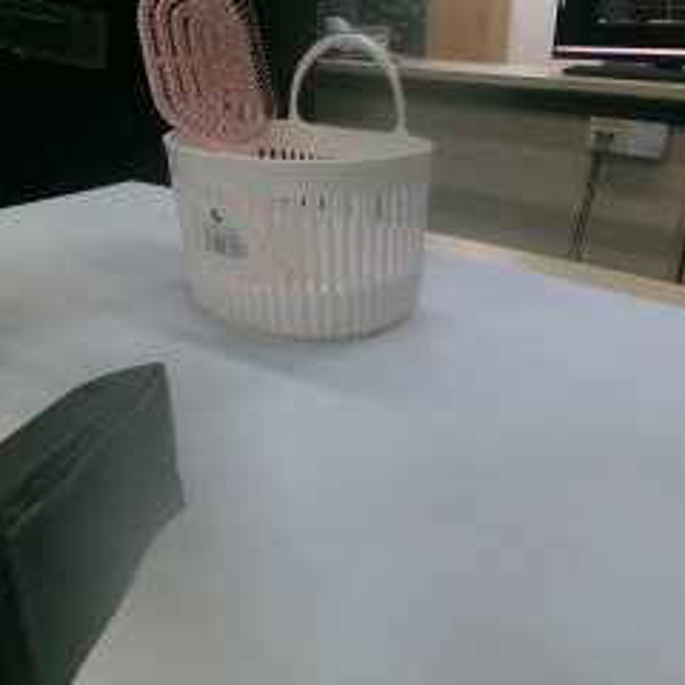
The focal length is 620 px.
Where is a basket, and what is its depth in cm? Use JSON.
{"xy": [303, 206], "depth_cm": 30.6}
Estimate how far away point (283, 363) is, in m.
0.326
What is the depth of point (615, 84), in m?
1.327
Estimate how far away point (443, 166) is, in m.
1.656
